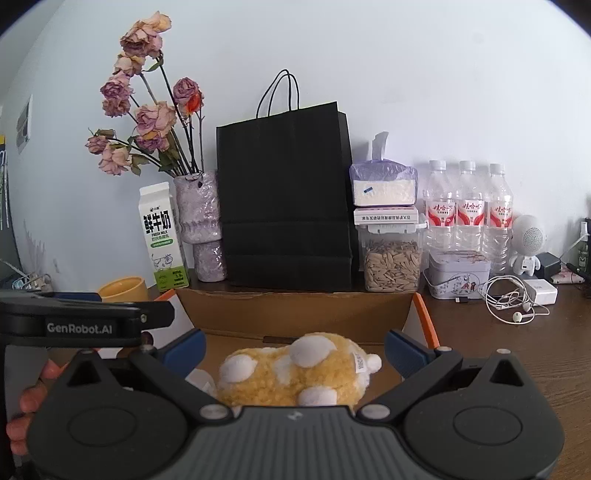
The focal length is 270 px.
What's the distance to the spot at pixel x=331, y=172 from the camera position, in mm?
427 millimeters
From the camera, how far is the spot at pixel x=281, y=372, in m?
0.155 meters
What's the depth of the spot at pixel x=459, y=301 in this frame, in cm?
38.9 centimeters
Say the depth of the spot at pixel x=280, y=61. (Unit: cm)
48.2 centimeters
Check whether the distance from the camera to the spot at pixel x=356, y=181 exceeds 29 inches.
no
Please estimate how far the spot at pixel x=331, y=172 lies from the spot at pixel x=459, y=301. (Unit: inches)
11.7 inches
